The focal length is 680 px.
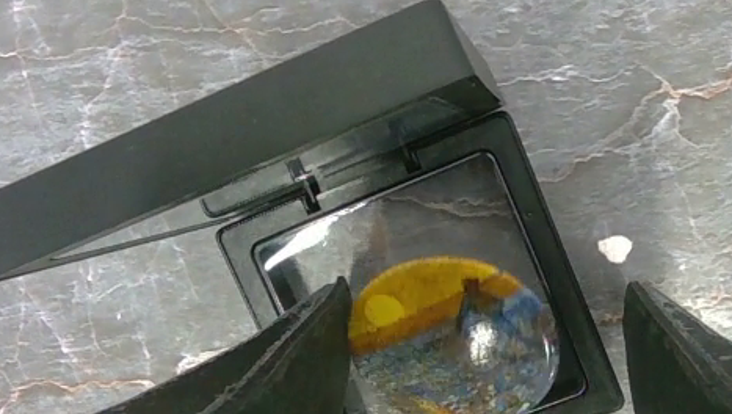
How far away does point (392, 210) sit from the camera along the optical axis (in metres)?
0.144

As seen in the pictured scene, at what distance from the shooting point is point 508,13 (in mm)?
143

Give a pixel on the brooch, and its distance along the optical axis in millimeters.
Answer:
(441, 339), 132 millimeters

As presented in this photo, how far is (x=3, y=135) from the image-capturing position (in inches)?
6.95

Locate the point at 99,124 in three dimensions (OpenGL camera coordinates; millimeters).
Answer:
(-60, 19, -170)

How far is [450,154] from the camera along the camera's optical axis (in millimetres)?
139

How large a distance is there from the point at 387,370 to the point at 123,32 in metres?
0.097

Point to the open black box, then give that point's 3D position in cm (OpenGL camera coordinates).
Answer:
(228, 151), at (-1.5, 0.6, -8.2)

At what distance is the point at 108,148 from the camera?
86 mm

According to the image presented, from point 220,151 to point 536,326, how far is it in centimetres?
7.5

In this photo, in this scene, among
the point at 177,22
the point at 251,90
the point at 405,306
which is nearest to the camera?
the point at 251,90

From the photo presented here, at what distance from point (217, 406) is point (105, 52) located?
108 millimetres

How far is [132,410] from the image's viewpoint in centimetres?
8.9

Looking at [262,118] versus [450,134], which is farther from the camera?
[450,134]

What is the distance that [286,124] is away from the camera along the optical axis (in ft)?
0.262

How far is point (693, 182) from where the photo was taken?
137 millimetres

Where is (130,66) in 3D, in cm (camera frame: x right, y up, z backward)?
(-5.2, 3.2, -16.6)

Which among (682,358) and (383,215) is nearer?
(682,358)

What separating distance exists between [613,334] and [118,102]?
0.125 metres
